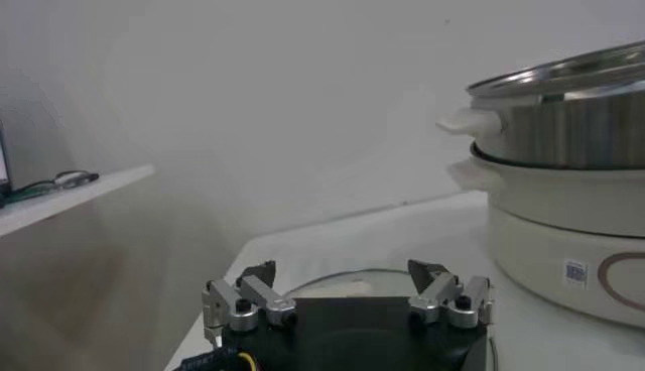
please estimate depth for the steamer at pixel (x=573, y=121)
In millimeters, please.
253 millimeters
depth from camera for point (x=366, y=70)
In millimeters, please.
619 millimeters
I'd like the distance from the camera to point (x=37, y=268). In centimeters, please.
80.2 centimeters
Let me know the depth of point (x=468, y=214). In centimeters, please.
57.1 centimeters
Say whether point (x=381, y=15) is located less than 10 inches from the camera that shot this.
No
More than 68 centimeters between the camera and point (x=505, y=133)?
No
